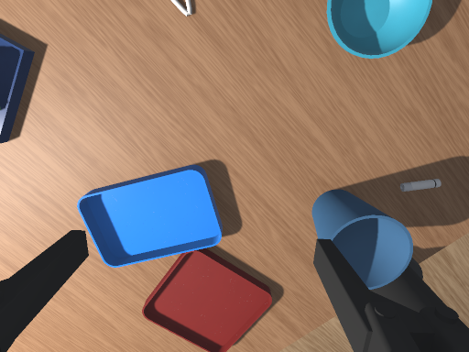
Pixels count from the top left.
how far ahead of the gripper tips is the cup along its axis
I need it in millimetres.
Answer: 202 mm or so.
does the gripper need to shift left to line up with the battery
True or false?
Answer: False.
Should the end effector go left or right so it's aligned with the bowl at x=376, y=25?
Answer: Right.
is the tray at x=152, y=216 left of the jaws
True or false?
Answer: True.
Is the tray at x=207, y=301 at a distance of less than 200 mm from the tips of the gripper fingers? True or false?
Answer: False.
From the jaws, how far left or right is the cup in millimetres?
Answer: Probably 169 mm right.
